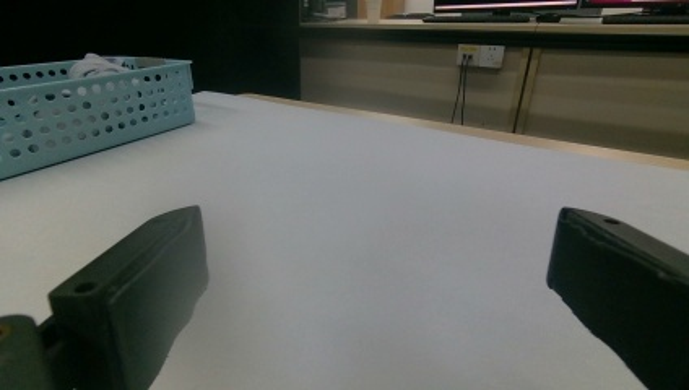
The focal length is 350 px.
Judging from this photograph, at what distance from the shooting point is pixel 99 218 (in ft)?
0.92

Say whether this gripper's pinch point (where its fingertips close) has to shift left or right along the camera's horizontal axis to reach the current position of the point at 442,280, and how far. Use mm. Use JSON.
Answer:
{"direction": "right", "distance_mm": 51}

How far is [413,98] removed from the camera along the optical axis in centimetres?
158.2

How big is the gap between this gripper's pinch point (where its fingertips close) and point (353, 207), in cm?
17.8

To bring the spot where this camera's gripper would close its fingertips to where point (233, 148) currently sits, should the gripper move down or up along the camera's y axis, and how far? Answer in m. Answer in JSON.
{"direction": "up", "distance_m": 0.060}

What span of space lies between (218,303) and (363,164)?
0.686ft

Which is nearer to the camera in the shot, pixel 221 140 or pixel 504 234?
pixel 504 234

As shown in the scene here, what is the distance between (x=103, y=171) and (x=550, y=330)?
408 millimetres

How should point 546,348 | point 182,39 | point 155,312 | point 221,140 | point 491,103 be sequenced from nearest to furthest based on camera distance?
point 155,312 < point 546,348 < point 221,140 < point 182,39 < point 491,103

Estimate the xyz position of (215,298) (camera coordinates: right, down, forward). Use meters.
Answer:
(-0.074, 0.060, 0.203)

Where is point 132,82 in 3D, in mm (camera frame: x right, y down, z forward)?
(-251, -133, 416)

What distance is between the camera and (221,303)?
20.0 centimetres

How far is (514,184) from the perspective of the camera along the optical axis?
323 millimetres

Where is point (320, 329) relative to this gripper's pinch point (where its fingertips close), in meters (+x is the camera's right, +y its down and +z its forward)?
(-0.021, 0.064, 0.071)

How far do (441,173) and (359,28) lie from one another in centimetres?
131.7

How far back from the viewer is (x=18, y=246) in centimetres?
24.9

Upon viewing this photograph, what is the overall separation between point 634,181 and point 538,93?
3.935 ft

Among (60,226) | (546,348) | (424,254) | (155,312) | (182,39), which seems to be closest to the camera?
(155,312)

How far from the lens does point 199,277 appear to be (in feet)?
0.27

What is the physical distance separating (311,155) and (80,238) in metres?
0.22

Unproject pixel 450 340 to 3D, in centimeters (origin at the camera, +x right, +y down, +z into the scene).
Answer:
(5.4, 7.3, 17.6)

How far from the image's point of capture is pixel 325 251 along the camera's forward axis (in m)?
0.24

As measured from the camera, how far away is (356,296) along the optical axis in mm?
204

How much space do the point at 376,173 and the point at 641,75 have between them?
4.381 feet

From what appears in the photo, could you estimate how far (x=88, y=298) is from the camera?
5.3 centimetres

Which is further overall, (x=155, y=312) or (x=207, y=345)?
(x=207, y=345)

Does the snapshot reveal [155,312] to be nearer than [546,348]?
Yes
